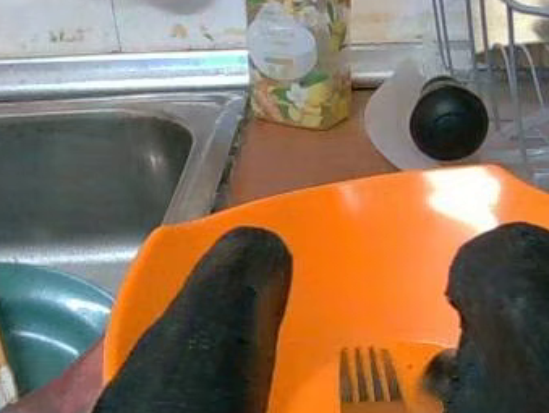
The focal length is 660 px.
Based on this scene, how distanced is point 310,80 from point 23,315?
0.896 feet

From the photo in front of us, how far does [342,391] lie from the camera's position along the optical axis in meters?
0.25

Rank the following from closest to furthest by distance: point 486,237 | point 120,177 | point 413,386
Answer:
point 486,237 < point 413,386 < point 120,177

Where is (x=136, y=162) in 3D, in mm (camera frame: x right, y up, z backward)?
(-118, 38, -568)

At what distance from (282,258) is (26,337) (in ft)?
1.39

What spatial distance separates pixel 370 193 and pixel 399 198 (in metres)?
0.01

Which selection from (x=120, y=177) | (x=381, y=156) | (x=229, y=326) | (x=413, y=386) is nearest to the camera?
(x=229, y=326)

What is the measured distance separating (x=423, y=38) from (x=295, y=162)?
220 millimetres

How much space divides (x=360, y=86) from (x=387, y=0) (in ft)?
0.28

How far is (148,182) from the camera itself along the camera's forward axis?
0.56m

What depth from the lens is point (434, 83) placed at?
1.349 feet

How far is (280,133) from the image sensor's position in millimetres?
513

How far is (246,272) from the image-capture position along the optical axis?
0.09m

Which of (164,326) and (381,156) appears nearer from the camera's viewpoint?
(164,326)

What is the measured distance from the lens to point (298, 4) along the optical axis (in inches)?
18.72

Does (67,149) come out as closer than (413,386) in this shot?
No

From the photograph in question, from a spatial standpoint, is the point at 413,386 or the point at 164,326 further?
the point at 413,386

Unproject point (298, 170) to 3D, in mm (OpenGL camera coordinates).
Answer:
(17, 25, -453)

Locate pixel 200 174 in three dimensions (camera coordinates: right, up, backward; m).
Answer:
(-0.051, 0.022, -0.453)

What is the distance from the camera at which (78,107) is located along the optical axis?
58.7cm

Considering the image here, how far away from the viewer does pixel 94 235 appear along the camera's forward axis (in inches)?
23.95

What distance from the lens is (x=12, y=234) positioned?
623 mm

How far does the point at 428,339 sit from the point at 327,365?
43 millimetres
